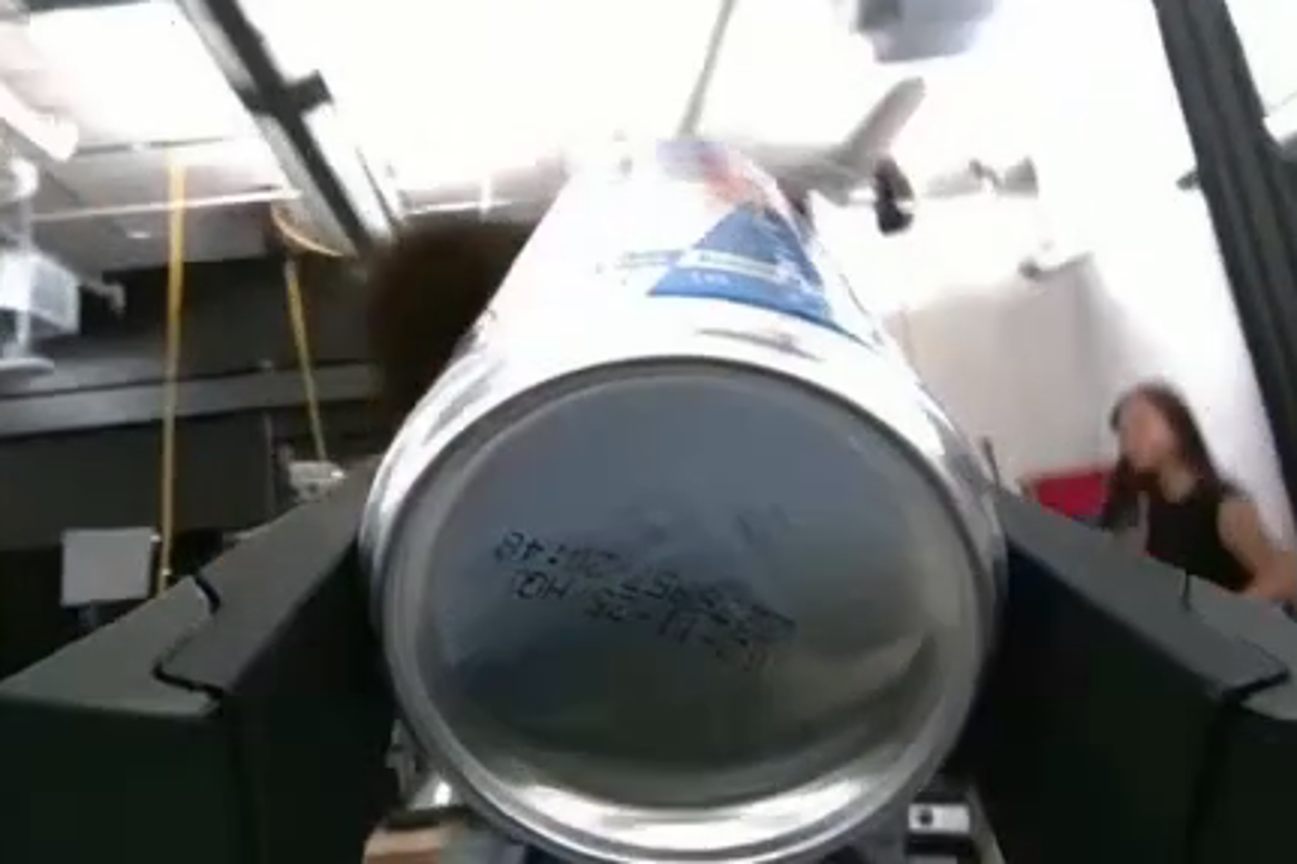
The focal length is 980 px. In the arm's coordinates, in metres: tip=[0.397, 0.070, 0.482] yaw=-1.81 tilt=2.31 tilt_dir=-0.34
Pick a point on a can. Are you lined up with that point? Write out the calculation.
Can: at (684, 537)
Going straight down, the gripper lands at: (660, 502)
Error right in the picture: about -0.001 m
Error up in the picture: about -0.028 m
Picture right, in the arm's axes = (cos(yaw), sin(yaw)) = (cos(-1.81), sin(-1.81)) = (-0.237, -0.972)
Picture up, in the arm's axes = (-sin(yaw), cos(yaw)) = (0.972, -0.237)
Move = error right * picture right + error up * picture up = -0.001 * (-0.237, -0.972) + (-0.028) * (0.972, -0.237) = (-0.027, 0.008) m
Target = tip + move = (0.397, 0.070) + (-0.027, 0.008) = (0.370, 0.078) m
Length of the move = sqrt((-0.027)^2 + 0.008^2) = 0.028 m
Lined up (within 0.02 m)? 0.028 >= 0.02, so no
